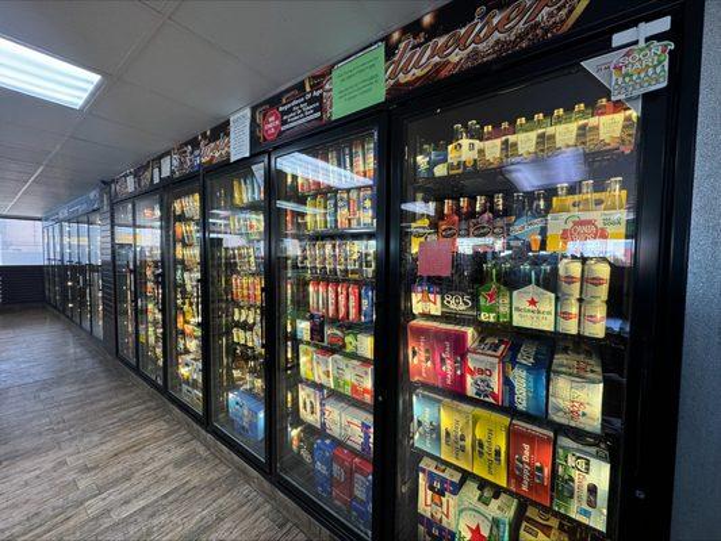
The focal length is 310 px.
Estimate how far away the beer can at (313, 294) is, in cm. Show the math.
Endpoints: (313, 280), (313, 313)
Physical span: about 21.8 cm
Apparent span = 313 - 280 = 33 px
Distance = focal length * physical span / apparent span = 310 * 21.8 / 33 = 204.8 cm
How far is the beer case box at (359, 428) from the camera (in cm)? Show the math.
Endpoints: (347, 406), (370, 456)
Physical span: about 32.9 cm
Apparent span = sqrt((370 - 347)^2 + (456 - 406)^2) = 55 px
Distance = focal length * physical span / apparent span = 310 * 32.9 / 55 = 185.4 cm
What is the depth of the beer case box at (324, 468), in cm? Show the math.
Endpoints: (327, 438), (321, 497)
Physical span: about 38.9 cm
Apparent span = sqrt((327 - 321)^2 + (497 - 438)^2) = 59 px
Distance = focal length * physical span / apparent span = 310 * 38.9 / 59 = 204.4 cm
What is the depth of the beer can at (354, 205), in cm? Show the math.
Endpoints: (354, 189), (354, 227)
Physical span: about 23.1 cm
Apparent span = 227 - 189 = 38 px
Distance = focal length * physical span / apparent span = 310 * 23.1 / 38 = 188.4 cm
